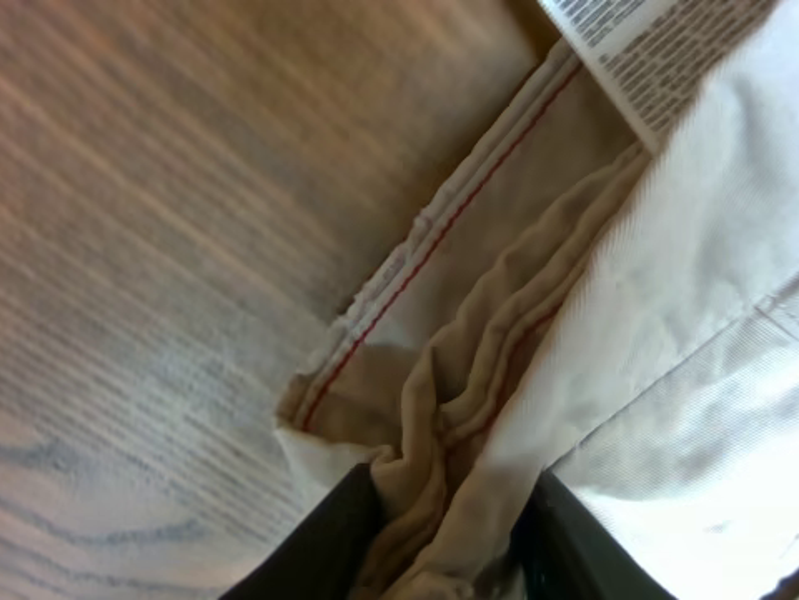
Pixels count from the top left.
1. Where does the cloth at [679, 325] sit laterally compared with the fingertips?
right: 3.9 centimetres
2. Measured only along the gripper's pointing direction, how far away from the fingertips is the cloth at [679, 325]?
1.1 centimetres
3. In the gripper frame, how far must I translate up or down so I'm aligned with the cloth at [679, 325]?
up: 2.8 centimetres
